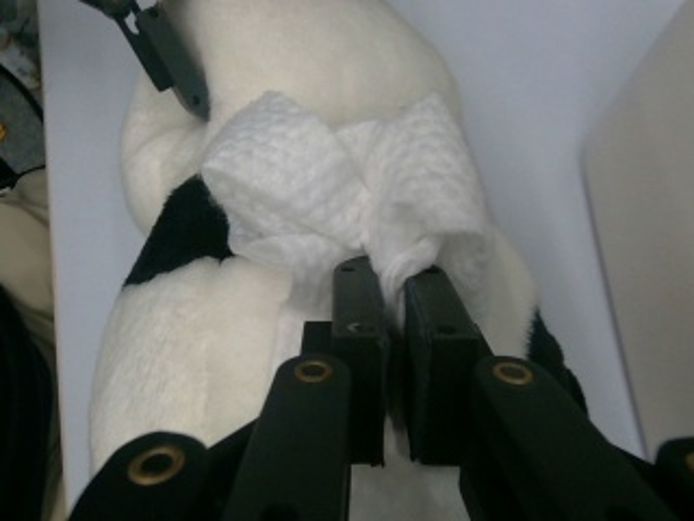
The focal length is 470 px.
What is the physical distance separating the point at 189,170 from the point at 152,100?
0.105 ft

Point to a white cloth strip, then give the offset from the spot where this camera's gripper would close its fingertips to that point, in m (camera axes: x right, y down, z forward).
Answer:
(345,185), offset (-0.007, -0.024, -0.001)

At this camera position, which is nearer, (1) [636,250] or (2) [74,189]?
(1) [636,250]

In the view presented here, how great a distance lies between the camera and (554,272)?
9.39 inches

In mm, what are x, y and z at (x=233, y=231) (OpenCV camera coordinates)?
(-30, -8, 122)

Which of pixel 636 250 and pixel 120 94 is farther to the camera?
pixel 120 94

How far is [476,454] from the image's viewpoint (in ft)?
0.234

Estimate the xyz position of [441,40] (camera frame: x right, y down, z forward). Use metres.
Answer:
(0.056, -0.132, 0.282)

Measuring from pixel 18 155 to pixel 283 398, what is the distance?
1265 mm

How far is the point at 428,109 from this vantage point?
4.60 inches

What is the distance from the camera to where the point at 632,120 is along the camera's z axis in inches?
7.79

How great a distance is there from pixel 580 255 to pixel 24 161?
3.913 feet

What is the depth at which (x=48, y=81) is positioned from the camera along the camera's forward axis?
11.42 inches

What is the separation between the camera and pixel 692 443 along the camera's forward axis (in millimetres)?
56

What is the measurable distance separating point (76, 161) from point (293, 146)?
220mm

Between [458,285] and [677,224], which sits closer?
[458,285]

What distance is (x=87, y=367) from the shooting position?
0.783ft

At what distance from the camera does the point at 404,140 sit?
0.113 meters
